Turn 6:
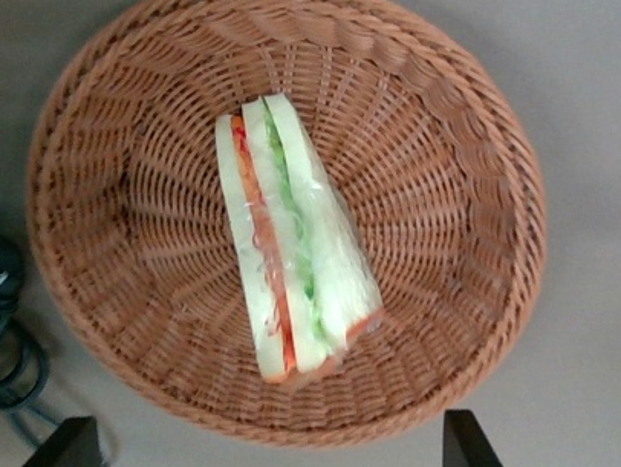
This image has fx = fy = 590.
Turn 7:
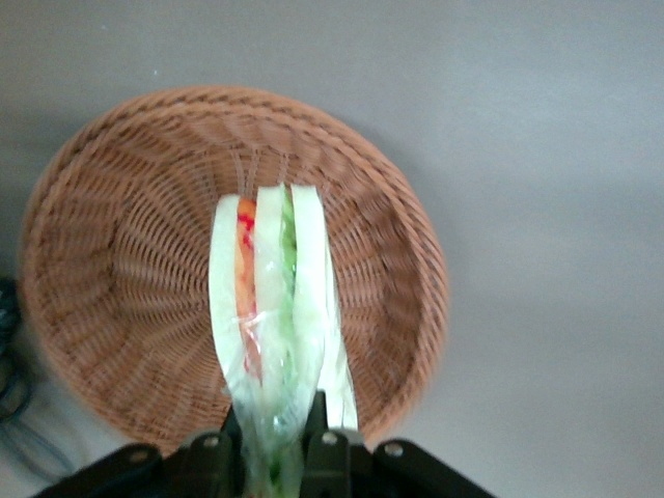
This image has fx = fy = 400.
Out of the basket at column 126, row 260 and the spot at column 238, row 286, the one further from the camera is the basket at column 126, row 260.
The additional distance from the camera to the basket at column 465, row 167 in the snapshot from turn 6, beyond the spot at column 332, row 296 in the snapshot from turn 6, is 5.7 centimetres.
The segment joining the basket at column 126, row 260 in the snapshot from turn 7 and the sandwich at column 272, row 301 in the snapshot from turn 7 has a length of 22.1 centimetres.
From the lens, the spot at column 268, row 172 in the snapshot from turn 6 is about 30.7 centimetres away.
